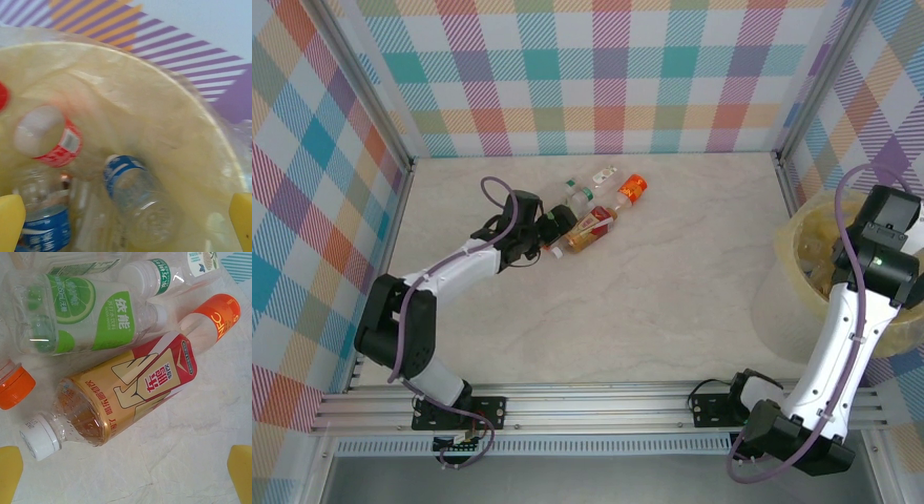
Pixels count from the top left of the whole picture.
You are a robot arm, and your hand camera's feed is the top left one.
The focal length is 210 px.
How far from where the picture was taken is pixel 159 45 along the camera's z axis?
168 millimetres

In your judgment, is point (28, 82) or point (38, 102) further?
point (38, 102)

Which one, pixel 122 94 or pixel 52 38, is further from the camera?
pixel 122 94

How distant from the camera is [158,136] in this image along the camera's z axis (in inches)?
9.05

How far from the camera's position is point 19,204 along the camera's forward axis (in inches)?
3.53

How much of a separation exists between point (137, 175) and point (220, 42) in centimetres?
17.4

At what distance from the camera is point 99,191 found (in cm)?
34.3

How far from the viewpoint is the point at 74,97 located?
0.748ft

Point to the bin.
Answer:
(167, 78)

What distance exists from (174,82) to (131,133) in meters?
0.10

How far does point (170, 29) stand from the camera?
15.3 cm

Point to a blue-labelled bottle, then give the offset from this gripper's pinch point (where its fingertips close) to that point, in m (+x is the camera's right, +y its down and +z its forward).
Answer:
(138, 197), offset (0.015, 0.047, 0.147)

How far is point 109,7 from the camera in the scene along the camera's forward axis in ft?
0.53

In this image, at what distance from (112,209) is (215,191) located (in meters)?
0.20

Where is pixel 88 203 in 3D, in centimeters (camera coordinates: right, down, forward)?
(-6.2, 12.6, 33.3)

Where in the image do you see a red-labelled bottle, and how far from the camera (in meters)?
[49,136], 0.213 meters

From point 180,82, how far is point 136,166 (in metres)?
0.14

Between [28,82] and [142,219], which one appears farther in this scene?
[142,219]

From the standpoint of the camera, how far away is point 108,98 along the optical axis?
220 millimetres

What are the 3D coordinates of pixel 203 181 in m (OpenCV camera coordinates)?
(0.068, 0.049, 0.183)
